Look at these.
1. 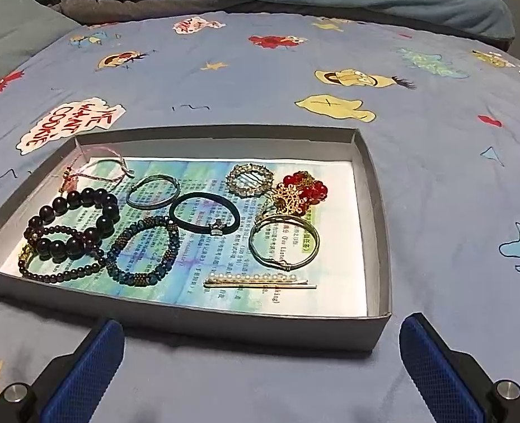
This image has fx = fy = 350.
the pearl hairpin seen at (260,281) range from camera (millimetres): 209
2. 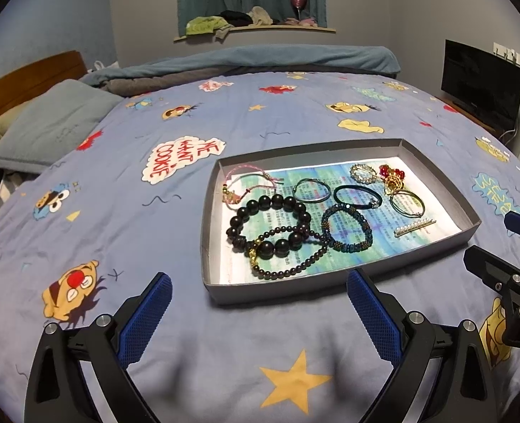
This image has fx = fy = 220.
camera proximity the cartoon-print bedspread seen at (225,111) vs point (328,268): point (328,268)
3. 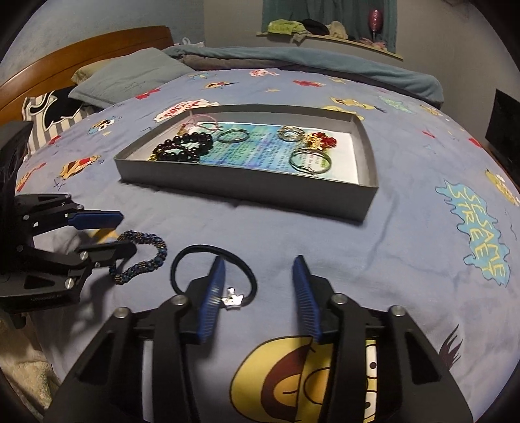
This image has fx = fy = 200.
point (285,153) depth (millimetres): 232
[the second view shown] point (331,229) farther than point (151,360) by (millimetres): 89
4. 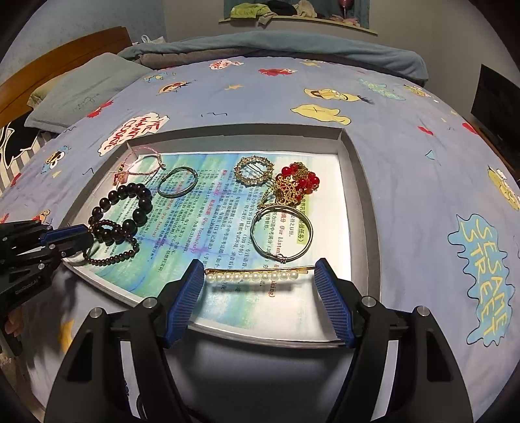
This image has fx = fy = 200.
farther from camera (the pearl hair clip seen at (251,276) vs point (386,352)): pearl hair clip seen at (251,276)
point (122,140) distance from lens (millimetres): 302
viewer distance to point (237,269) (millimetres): 136
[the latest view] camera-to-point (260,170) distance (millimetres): 199
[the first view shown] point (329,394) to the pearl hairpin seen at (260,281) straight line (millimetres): 83
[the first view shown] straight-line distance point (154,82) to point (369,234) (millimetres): 446
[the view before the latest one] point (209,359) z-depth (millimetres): 89
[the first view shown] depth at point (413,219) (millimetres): 246
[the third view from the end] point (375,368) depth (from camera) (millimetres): 116
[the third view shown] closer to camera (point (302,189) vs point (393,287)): point (393,287)
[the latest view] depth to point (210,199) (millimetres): 183
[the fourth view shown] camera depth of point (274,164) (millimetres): 203
